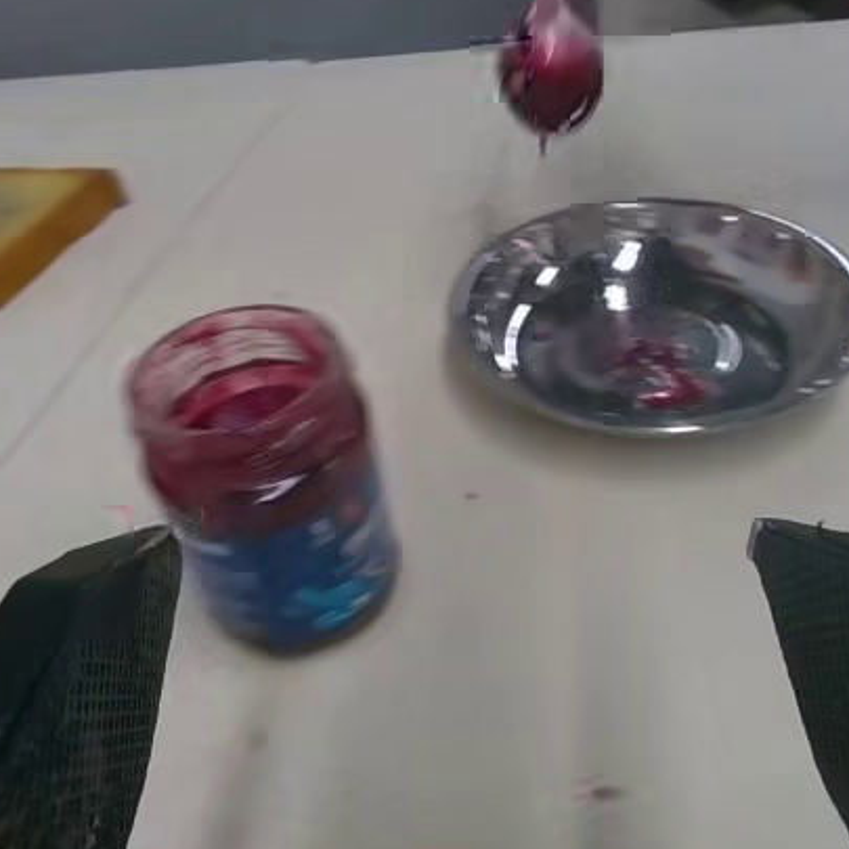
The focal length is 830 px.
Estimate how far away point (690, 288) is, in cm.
31.3
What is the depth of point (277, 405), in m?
0.21
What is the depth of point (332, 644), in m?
0.23
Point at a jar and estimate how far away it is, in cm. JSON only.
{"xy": [265, 472], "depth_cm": 18.3}
